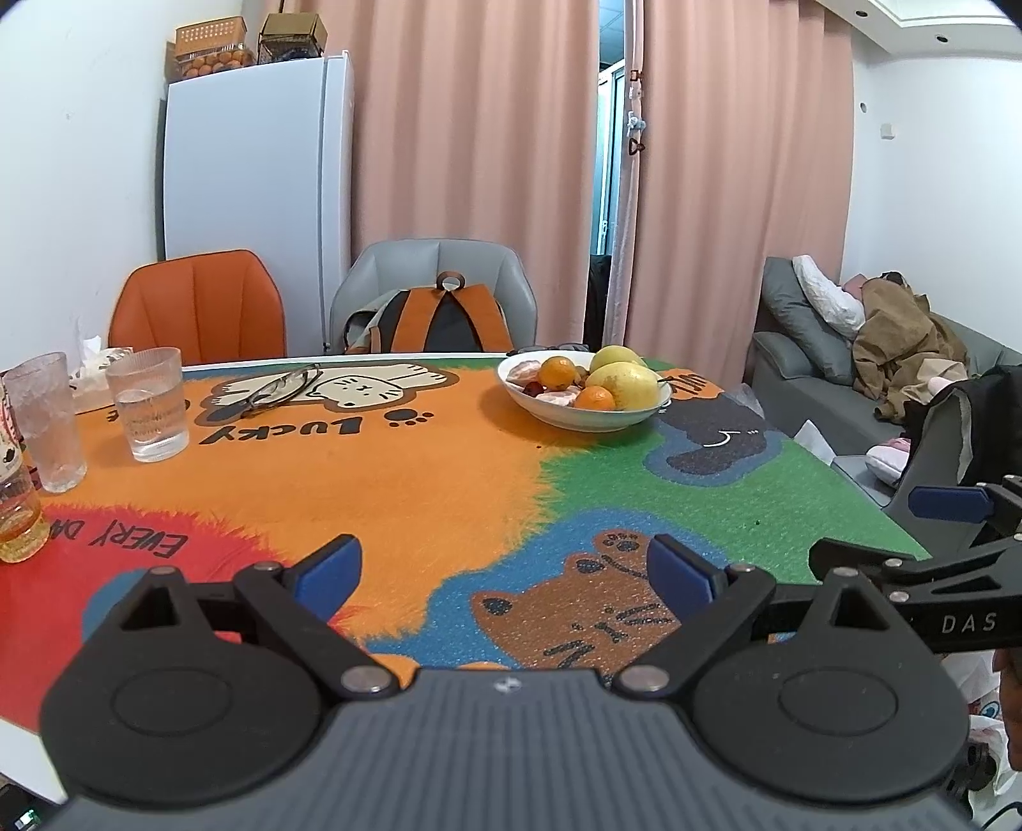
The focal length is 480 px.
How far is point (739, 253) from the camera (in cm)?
188.4
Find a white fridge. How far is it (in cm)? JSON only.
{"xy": [257, 142], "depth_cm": 97.0}
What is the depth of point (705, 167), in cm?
166.1
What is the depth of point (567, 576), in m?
0.303
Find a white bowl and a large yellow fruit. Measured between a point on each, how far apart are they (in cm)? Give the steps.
White bowl: at (562, 417), depth ≈ 47.8 cm
Large yellow fruit: at (633, 385), depth ≈ 49.3 cm
Gap across the image ≈ 8.6 cm
Depth gap = 49.3 − 47.8 = 1.5 cm
Straight-line distance = √(gap across the image² + depth gap²) = √(8.6² + 1.5²) = 8.7 cm
